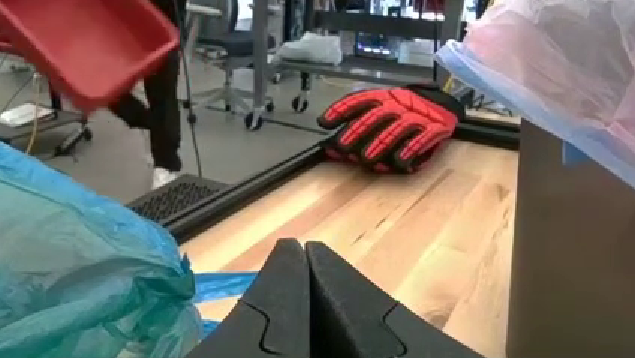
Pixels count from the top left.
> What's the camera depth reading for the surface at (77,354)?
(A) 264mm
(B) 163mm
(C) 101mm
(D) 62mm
B
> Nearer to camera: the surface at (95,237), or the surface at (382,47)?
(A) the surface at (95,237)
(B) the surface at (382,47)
A
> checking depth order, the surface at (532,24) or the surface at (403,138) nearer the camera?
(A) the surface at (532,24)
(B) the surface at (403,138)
A
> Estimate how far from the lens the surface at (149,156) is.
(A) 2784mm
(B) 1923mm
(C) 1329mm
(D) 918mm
A
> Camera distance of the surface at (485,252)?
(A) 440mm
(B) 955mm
A
